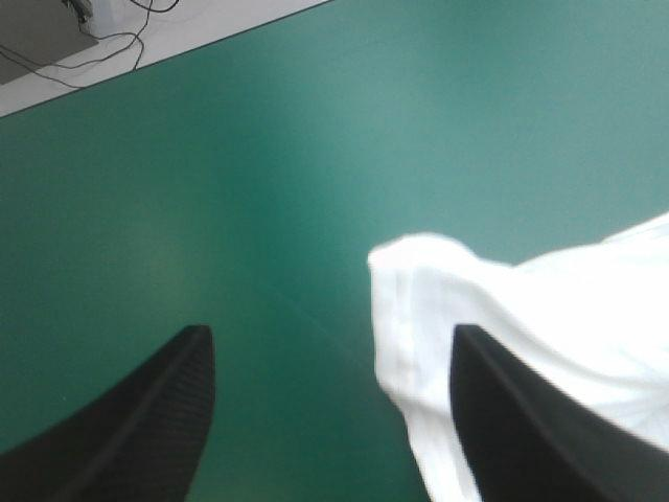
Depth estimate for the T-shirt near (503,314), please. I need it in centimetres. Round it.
About 27 centimetres from the camera.
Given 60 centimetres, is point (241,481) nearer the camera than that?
Yep.
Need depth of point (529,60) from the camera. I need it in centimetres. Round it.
Around 33 centimetres.
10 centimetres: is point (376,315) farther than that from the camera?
Yep.
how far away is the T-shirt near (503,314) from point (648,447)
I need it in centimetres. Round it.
Around 21 centimetres, point to point.
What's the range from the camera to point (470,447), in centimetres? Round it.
The depth is 11 centimetres.
